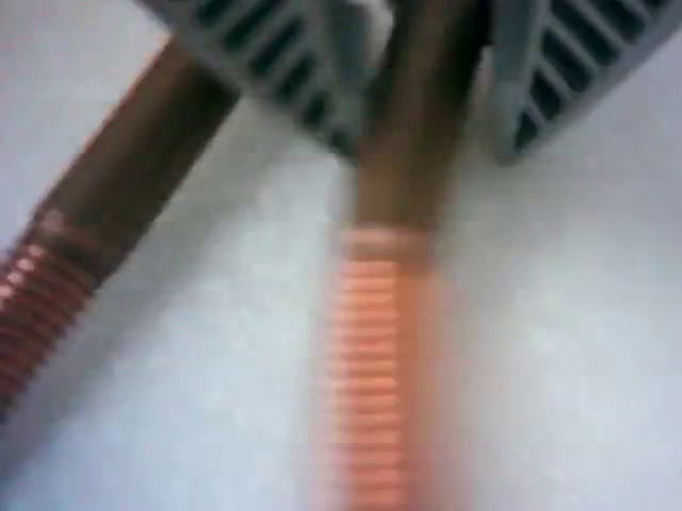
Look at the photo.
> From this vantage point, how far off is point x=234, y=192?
~12.0 centimetres
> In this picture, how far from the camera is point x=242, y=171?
~11.9 centimetres
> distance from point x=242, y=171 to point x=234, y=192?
~0.5 centimetres
